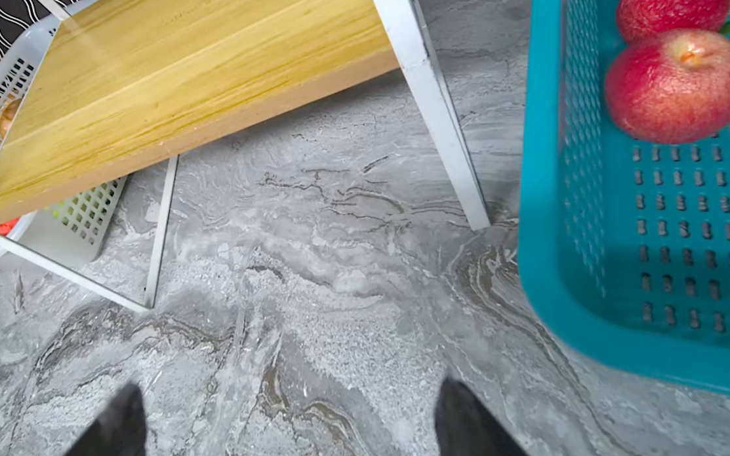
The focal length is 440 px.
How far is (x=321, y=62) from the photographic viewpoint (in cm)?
18.8

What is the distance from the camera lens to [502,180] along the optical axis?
0.322 m

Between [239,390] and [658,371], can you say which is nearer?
[658,371]

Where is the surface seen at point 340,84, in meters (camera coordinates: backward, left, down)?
(-0.190, 0.012, -0.061)

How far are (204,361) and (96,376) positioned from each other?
113 millimetres

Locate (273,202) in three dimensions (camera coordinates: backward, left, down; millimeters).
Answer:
(-381, 83, -22)

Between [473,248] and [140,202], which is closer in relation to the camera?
[473,248]

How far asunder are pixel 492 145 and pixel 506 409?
163 millimetres

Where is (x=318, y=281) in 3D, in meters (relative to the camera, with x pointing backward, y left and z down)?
(-0.335, 0.038, 0.035)

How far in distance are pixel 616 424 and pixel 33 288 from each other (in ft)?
1.699

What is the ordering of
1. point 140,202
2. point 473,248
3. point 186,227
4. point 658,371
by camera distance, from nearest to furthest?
point 658,371, point 473,248, point 186,227, point 140,202

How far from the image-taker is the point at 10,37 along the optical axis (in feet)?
1.804

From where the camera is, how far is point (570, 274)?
0.651 feet

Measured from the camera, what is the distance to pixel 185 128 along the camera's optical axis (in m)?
0.203

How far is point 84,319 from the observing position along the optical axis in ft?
1.304

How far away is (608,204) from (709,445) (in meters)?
0.113

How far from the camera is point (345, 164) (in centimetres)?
37.2

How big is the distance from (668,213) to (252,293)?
0.272m

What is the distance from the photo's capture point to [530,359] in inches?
10.79

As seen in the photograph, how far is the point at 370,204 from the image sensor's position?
34.8cm

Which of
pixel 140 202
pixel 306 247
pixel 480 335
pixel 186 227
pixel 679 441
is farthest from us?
pixel 140 202

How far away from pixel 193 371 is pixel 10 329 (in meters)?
0.255

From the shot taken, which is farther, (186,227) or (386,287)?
(186,227)
